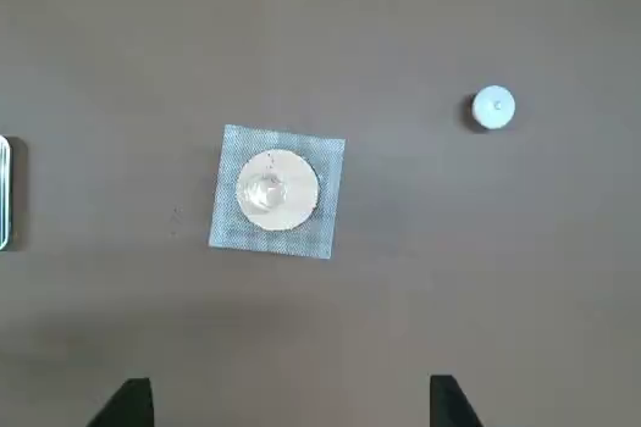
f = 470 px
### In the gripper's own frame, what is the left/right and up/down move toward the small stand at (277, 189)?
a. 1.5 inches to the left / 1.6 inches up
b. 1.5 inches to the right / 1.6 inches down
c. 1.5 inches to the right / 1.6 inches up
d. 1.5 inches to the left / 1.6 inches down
a

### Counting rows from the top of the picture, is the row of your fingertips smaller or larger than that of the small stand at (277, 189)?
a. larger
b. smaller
a

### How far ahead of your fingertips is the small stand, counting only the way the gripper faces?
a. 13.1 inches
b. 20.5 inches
a

